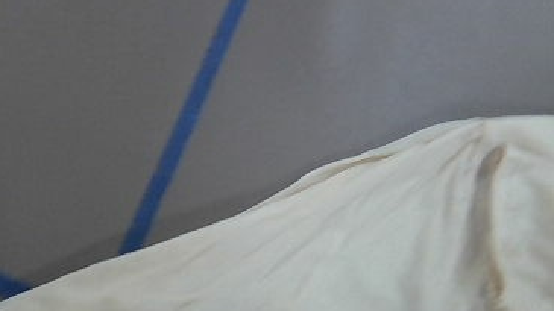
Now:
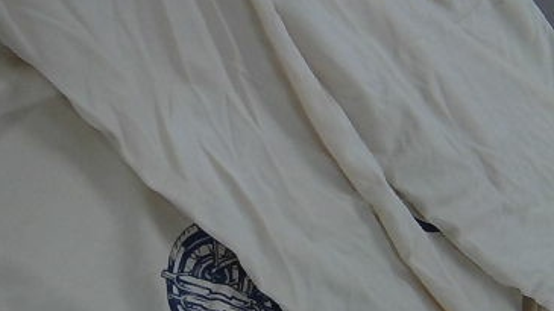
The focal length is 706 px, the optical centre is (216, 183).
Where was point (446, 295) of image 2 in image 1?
out of view
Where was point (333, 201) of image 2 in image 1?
out of view
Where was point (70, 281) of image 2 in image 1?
out of view
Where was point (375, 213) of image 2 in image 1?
out of view
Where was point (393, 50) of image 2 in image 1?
out of view
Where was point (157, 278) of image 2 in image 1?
out of view
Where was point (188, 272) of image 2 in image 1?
out of view
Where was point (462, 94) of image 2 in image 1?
out of view
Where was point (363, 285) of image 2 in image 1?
out of view
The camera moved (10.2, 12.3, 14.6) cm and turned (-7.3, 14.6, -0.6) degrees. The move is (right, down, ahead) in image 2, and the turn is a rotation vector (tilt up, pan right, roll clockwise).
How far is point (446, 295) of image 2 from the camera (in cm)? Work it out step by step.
Same point in image 1: out of view, so can't triangulate
Depth ≈ 39.4 cm
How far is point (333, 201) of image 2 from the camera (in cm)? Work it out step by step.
Same point in image 1: out of view, so can't triangulate
Depth ≈ 36.1 cm
